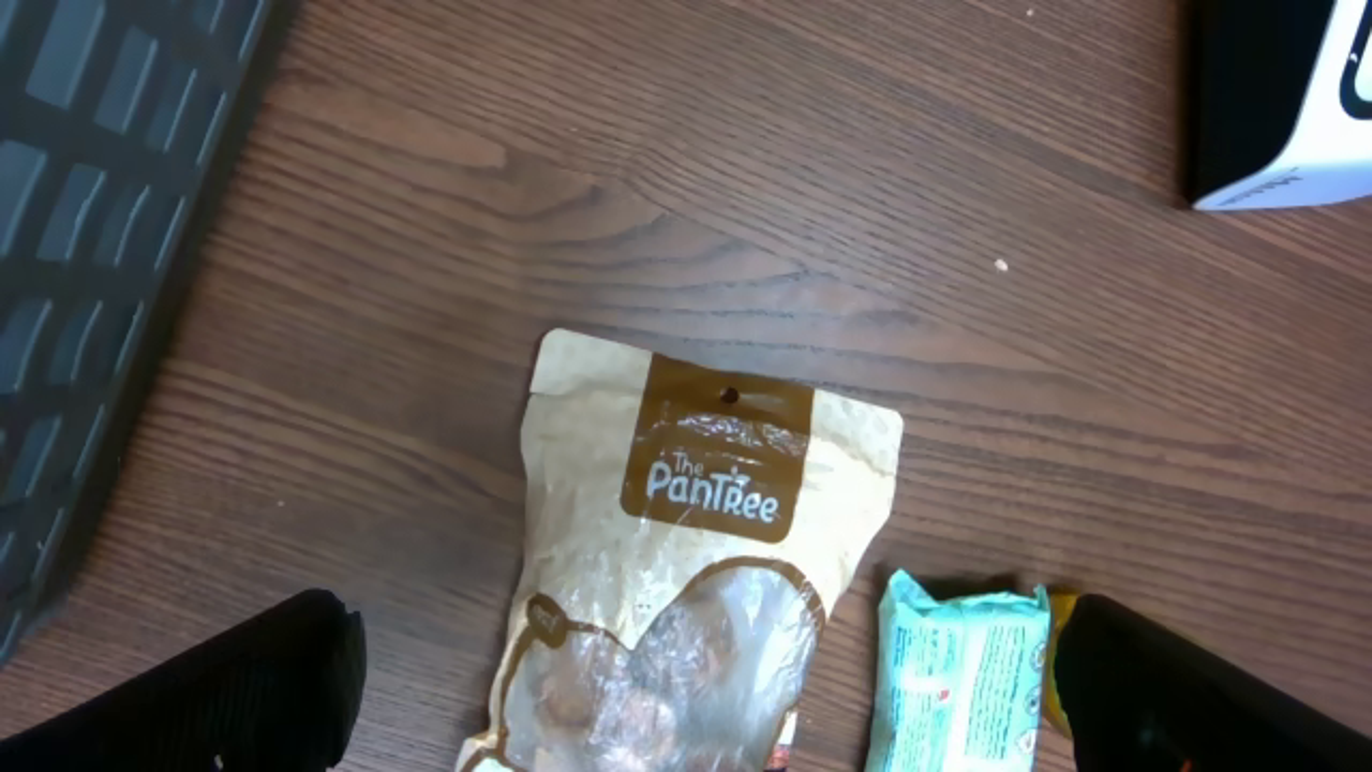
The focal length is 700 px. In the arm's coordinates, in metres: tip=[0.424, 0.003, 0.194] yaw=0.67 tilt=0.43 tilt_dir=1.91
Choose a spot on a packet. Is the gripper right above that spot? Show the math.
Packet: at (965, 646)
Going straight down, the gripper lands at: (620, 453)
Error right in the image ≈ 0.143 m
Error up in the image ≈ -0.083 m
Image right, in the arm's axes = (cos(yaw), sin(yaw)) = (cos(0.67), sin(0.67)) = (0.784, 0.621)
Image up, in the arm's axes = (-sin(yaw), cos(yaw)) = (-0.621, 0.784)
Move = error right × image right + error up × image up = 0.143 × (0.784, 0.621) + (-0.083) × (-0.621, 0.784) = (0.164, 0.024) m
New position = tip + move = (0.424, 0.003) + (0.164, 0.024) = (0.588, 0.027) m
Length of the move = √(0.164² + 0.024²) = 0.166 m
Lined up (within 0.02 m)? 0.166 ≥ 0.02, so no
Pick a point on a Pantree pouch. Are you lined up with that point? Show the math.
Pantree pouch: at (712, 474)
Going straight down, the gripper lands at: (620, 453)
Error right in the image ≈ 0.035 m
Error up in the image ≈ -0.009 m
Image right, in the arm's axes = (cos(yaw), sin(yaw)) = (cos(0.67), sin(0.67)) = (0.784, 0.621)
Image up, in the arm's axes = (-sin(yaw), cos(yaw)) = (-0.621, 0.784)
Move = error right × image right + error up × image up = 0.035 × (0.784, 0.621) + (-0.009) × (-0.621, 0.784) = (0.033, 0.015) m
New position = tip + move = (0.424, 0.003) + (0.033, 0.015) = (0.457, 0.018) m
Length of the move = √(0.033² + 0.015²) = 0.036 m
Lined up (within 0.02 m)? 0.036 ≥ 0.02, so no
